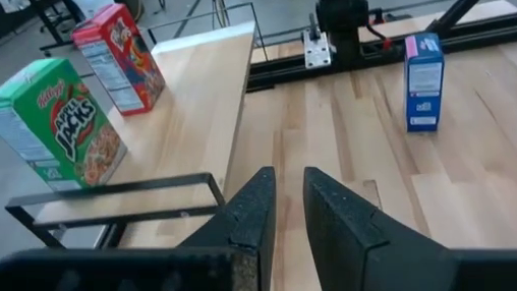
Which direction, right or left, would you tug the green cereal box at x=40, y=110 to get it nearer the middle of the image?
right

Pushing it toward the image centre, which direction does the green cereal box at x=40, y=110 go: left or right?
right

